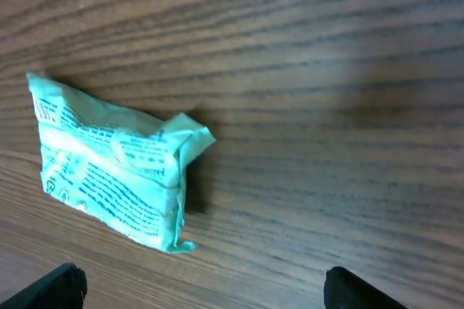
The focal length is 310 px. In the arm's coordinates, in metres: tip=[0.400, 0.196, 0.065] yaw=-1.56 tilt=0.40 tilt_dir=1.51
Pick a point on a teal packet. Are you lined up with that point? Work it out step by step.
Teal packet: at (117, 154)
Spot straight below the gripper: (265, 187)
Error right in the picture ≈ -0.063 m
Error up in the picture ≈ 0.020 m
Picture right, in the arm's axes = (cos(yaw), sin(yaw)) = (cos(-1.56), sin(-1.56)) = (0.011, -1.000)
Picture up, in the arm's axes = (-sin(yaw), cos(yaw)) = (1.000, 0.011)
Move = error right × picture right + error up × picture up = -0.063 × (0.011, -1.000) + 0.020 × (1.000, 0.011) = (0.019, 0.063) m
Target = tip + move = (0.400, 0.196) + (0.019, 0.063) = (0.419, 0.259) m
Length of the move = √(0.019² + 0.063²) = 0.066 m
Lined up (within 0.02 m)? 0.066 ≥ 0.02, so no
